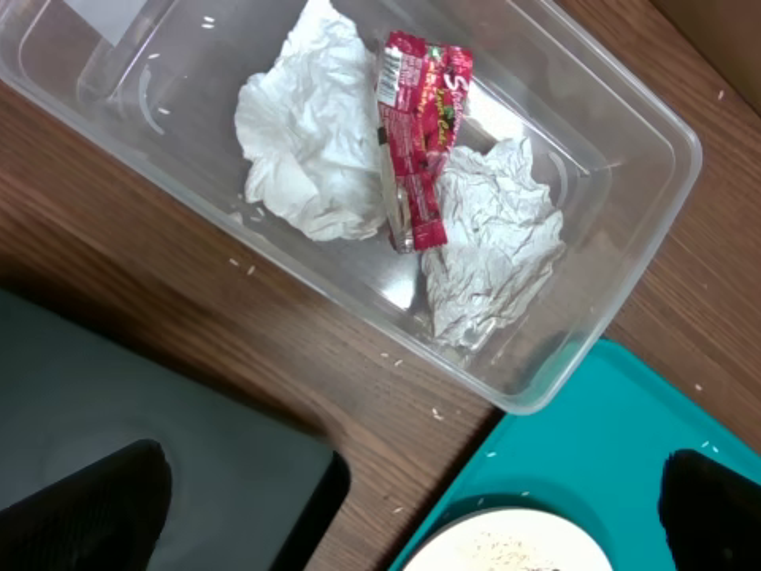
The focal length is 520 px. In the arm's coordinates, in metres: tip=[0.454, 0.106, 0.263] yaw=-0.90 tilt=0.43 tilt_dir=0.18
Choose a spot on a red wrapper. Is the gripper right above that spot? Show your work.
Red wrapper: pixel (424, 81)
Where the gripper would land: (331, 305)
Offset right in the image: about 0.056 m
Offset up in the image: about 0.146 m
Image right, in the arm's axes = (cos(yaw), sin(yaw)) = (cos(-0.90), sin(-0.90)) = (0.622, -0.783)
Image up, in the arm's axes = (-sin(yaw), cos(yaw)) = (0.783, 0.622)
Move = offset right * image right + offset up * image up = 0.056 * (0.622, -0.783) + 0.146 * (0.783, 0.622) = (0.149, 0.047) m
Goal = tip + move = (0.454, 0.106) + (0.149, 0.047) = (0.603, 0.153) m
Length of the move = sqrt(0.149^2 + 0.047^2) = 0.156 m
Lined up (within 0.02 m)? 0.156 >= 0.02, so no
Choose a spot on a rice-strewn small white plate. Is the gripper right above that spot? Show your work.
Rice-strewn small white plate: pixel (504, 540)
Where the gripper would land: (331, 305)
Offset right in the image: about 0.130 m
Offset up in the image: about -0.179 m
Image right, in the arm's axes = (cos(yaw), sin(yaw)) = (cos(-0.90), sin(-0.90)) = (0.622, -0.783)
Image up, in the arm's axes = (-sin(yaw), cos(yaw)) = (0.783, 0.622)
Move = offset right * image right + offset up * image up = 0.130 * (0.622, -0.783) + (-0.179) * (0.783, 0.622) = (-0.059, -0.213) m
Goal = tip + move = (0.454, 0.106) + (-0.059, -0.213) = (0.395, -0.107) m
Length of the move = sqrt((-0.059)^2 + (-0.213)^2) = 0.221 m
Lined up (within 0.02 m)? 0.221 >= 0.02, so no
